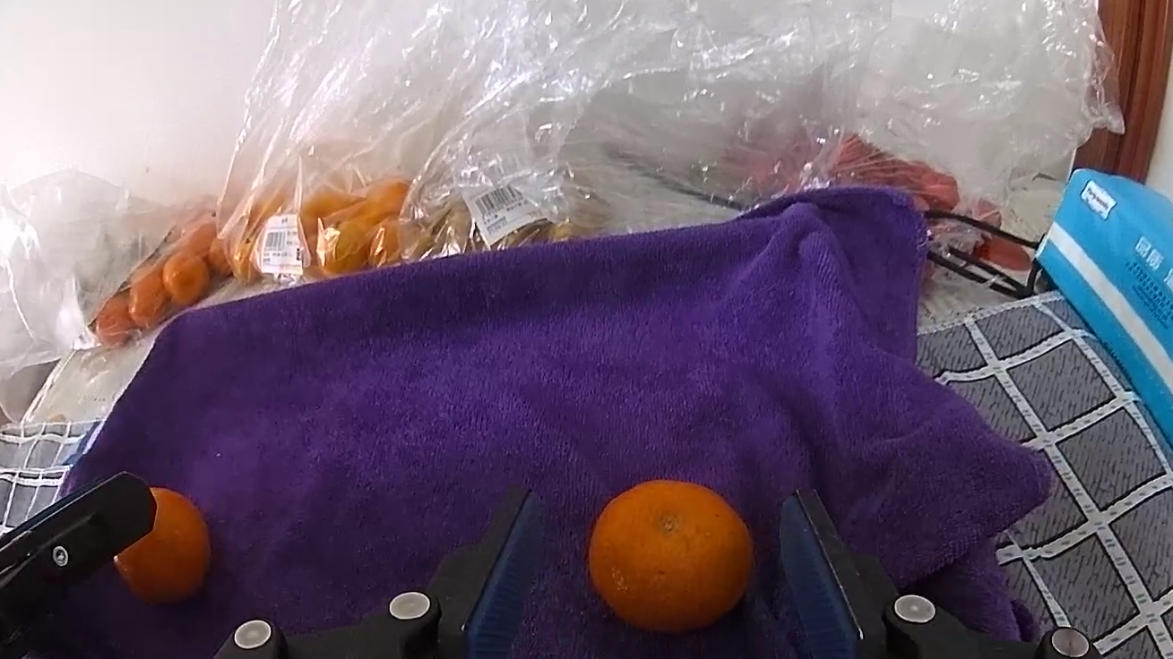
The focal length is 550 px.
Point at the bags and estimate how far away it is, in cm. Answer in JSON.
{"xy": [608, 46], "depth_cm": 21.4}
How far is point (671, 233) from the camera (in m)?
0.224
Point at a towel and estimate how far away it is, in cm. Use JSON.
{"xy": [562, 378], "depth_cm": 20.9}
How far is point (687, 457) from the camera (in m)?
0.175
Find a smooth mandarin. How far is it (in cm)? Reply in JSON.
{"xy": [668, 555], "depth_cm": 12.4}
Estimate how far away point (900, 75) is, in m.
0.290
